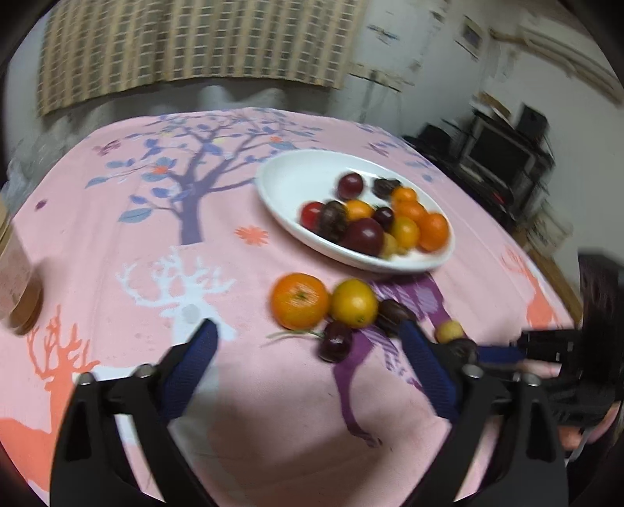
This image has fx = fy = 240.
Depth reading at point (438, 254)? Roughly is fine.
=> around 244mm
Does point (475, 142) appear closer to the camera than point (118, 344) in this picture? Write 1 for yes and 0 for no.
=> 0
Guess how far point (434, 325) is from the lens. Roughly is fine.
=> around 198mm
